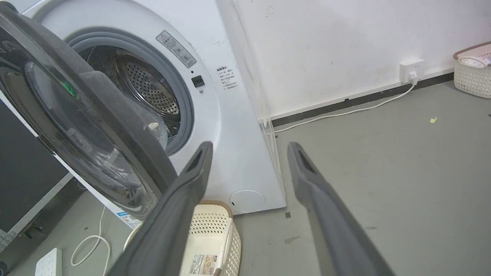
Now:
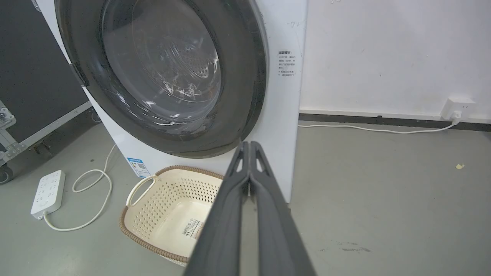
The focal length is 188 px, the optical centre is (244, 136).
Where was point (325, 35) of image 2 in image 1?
[270, 44]
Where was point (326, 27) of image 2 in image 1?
[268, 37]
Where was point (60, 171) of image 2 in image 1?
[55, 249]
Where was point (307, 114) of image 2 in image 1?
[281, 118]
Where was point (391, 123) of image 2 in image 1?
[359, 102]
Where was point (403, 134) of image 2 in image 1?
[373, 108]
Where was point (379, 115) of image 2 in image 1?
[346, 99]
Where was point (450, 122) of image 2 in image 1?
[410, 84]
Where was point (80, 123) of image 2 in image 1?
[68, 194]
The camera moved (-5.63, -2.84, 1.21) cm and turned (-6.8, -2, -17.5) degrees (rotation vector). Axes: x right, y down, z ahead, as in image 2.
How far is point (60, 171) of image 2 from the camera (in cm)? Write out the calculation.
In image 1: (55, 249)
Lens distortion: too large to triangulate
Estimated depth ≈ 85.1 cm
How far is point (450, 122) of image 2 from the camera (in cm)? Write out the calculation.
In image 1: (410, 84)
Lens distortion: too large to triangulate
Estimated depth ≈ 79.7 cm
